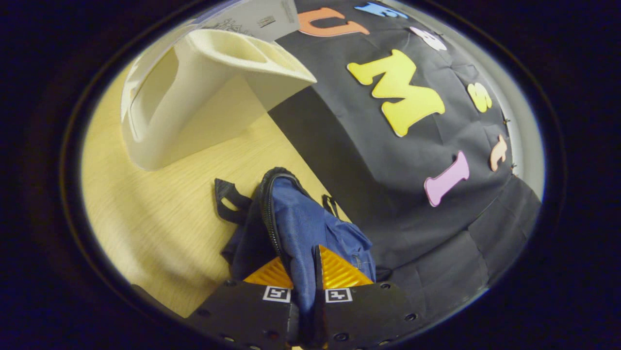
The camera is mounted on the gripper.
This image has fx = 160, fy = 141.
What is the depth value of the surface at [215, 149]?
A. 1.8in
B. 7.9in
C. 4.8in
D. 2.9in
B. 7.9in
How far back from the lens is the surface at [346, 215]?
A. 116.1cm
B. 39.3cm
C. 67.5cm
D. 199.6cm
C. 67.5cm
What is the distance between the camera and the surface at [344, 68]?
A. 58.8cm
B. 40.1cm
B. 40.1cm
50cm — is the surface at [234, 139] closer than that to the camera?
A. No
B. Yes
B. Yes
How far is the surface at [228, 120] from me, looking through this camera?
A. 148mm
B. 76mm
A. 148mm
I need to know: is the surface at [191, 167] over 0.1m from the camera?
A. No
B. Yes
B. Yes
